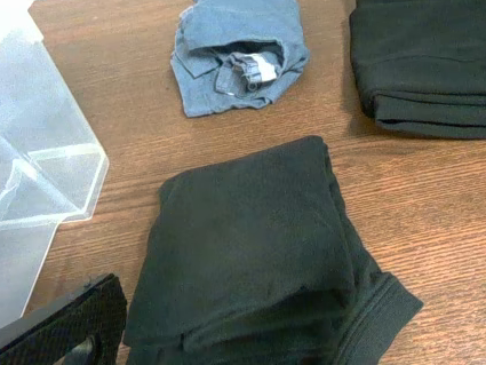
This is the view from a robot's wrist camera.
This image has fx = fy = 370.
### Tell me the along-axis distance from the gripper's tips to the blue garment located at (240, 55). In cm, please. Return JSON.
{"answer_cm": 24.5}

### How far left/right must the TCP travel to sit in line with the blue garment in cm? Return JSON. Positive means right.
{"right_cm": -5.1}

